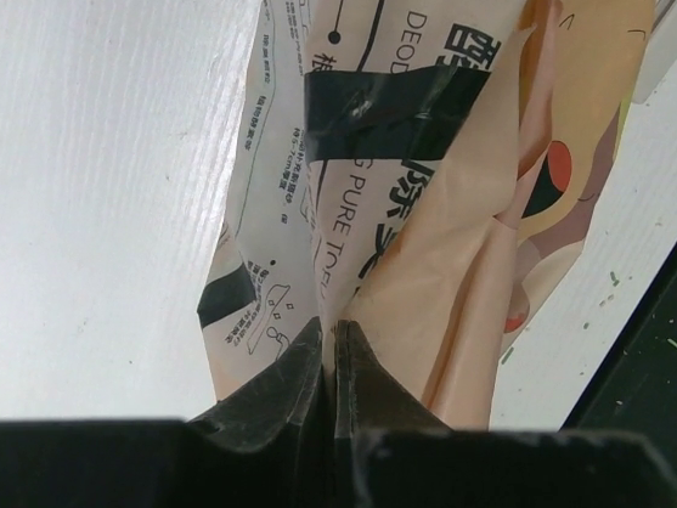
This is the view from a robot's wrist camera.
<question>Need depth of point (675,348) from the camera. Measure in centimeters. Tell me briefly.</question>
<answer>28.1cm.</answer>
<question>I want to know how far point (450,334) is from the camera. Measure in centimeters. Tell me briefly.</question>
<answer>Roughly 15.0cm from the viewpoint.</answer>
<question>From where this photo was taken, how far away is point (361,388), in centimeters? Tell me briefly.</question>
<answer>Roughly 9.2cm from the viewpoint.</answer>
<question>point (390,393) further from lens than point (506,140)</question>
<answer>no</answer>
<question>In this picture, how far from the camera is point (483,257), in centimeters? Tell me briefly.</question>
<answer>Roughly 14.7cm.</answer>
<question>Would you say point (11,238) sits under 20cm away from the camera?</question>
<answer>no</answer>
